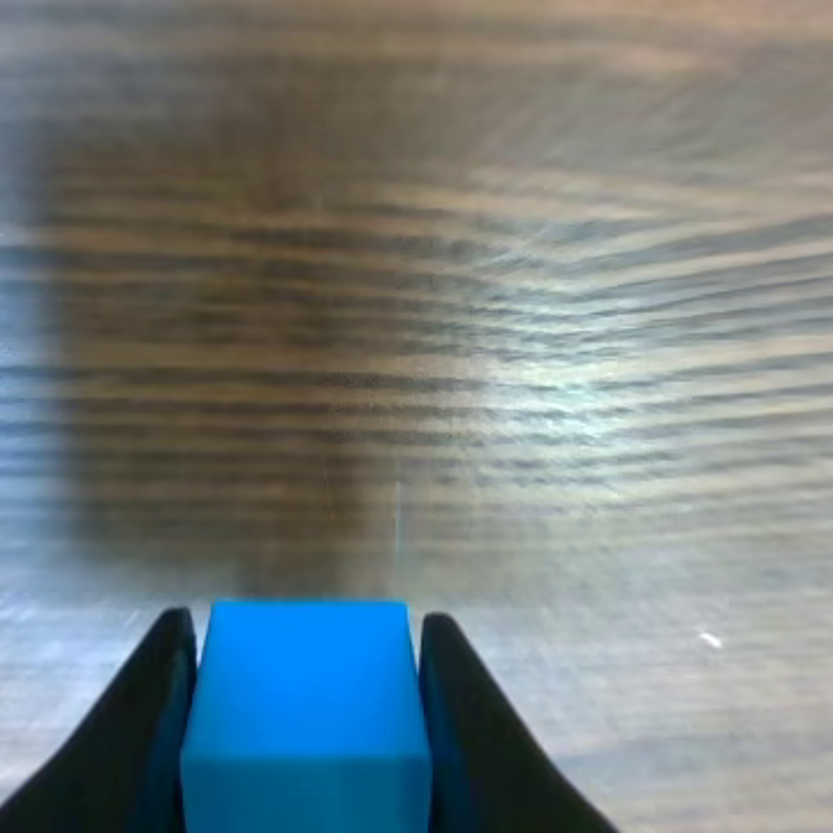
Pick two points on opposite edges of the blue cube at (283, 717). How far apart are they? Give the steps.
True size ≈ 2.3 cm
Edges: (190, 717), (422, 717)
Size in the image = 422 - 190 = 232 px
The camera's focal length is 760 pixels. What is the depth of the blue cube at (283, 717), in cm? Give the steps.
Depth = focal length * true size / size in the image = 760 * 2.3 / 232 = 7.5 cm
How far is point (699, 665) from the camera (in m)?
0.127
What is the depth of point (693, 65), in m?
0.091
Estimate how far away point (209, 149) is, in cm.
9.3
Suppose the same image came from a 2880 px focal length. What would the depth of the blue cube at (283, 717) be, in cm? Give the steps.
Depth = focal length * true size / size in the image = 2880 * 2.3 / 232 = 28.6 cm
